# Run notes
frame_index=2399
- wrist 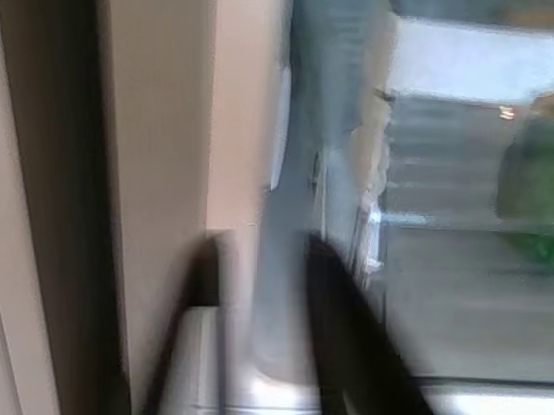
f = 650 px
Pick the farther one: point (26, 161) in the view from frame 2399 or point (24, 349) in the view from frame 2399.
point (24, 349) in the view from frame 2399
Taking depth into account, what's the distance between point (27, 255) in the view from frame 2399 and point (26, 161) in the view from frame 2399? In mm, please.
35
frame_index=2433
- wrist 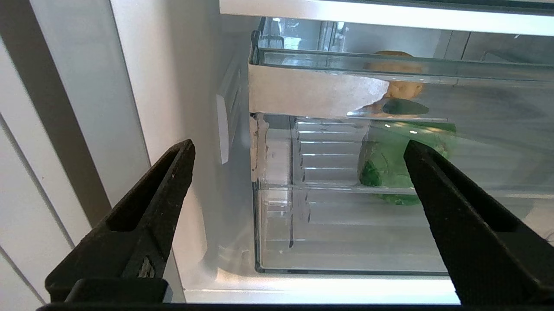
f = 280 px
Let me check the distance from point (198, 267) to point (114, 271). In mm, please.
134
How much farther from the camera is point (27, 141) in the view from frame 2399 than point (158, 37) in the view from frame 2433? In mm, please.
113
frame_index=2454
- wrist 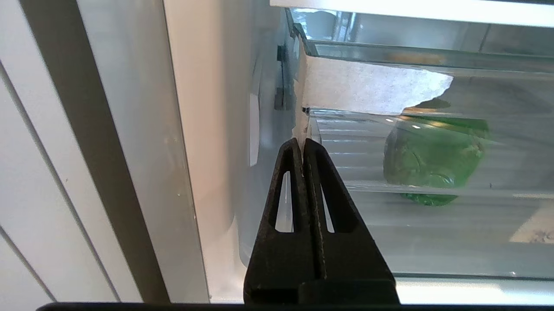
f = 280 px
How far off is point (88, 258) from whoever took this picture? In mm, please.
168
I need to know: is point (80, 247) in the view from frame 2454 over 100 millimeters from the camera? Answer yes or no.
Yes
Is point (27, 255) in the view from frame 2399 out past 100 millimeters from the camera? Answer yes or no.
Yes
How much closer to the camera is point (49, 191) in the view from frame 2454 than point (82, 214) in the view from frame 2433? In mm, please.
47
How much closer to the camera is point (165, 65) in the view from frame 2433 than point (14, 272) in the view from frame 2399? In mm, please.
125
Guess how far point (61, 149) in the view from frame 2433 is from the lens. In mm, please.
157
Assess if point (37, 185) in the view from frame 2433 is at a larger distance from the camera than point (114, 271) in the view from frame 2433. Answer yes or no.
Yes
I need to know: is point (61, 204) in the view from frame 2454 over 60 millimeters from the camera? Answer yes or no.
Yes
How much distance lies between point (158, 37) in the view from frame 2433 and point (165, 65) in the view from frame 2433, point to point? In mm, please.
10
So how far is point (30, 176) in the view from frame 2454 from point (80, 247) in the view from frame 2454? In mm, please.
52
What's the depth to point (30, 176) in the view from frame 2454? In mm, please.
135
